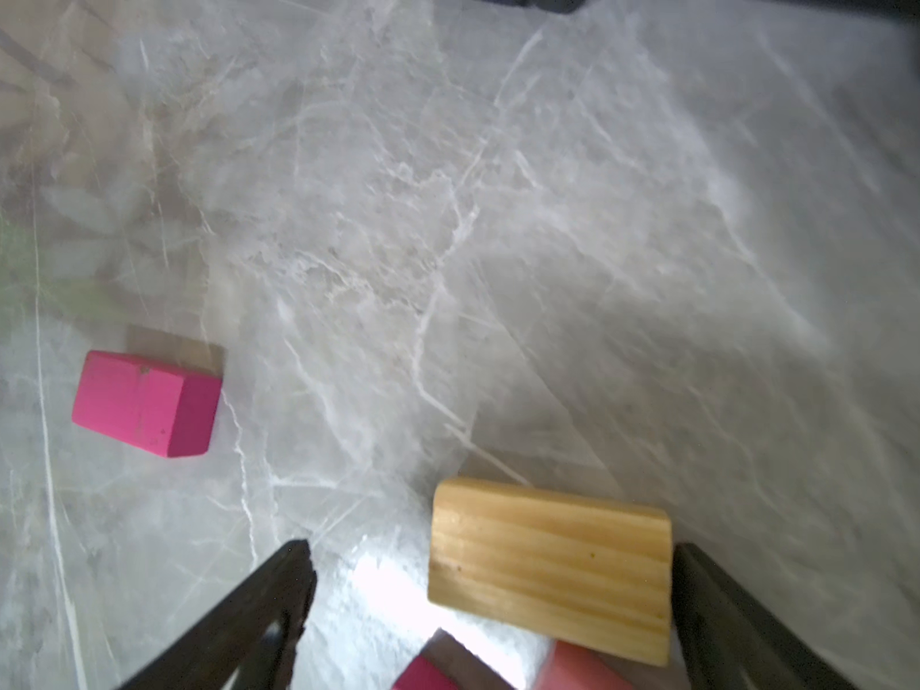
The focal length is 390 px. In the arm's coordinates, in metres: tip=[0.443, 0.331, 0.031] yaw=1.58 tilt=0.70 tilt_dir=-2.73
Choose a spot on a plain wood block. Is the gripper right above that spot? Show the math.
Plain wood block: pixel (548, 567)
Where the gripper would land: (496, 561)
Offset right in the image ≈ 0.013 m
Offset up in the image ≈ 0.000 m
Image right, in the arm's axes = (cos(yaw), sin(yaw)) = (cos(1.58), sin(1.58)) = (-0.009, 1.000)
Image up, in the arm's axes = (-sin(yaw), cos(yaw)) = (-1.000, -0.009)
Move = offset right × image right + offset up × image up = 0.013 × (-0.009, 1.000) + 0.000 × (-1.000, -0.009) = (0.000, 0.013) m
Goal = tip + move = (0.443, 0.331) + (0.000, 0.013) = (0.443, 0.344) m
Length of the move = √(0.000² + 0.013²) = 0.013 m
Lined up (within 0.02 m)? 0.013 < 0.02, so yes
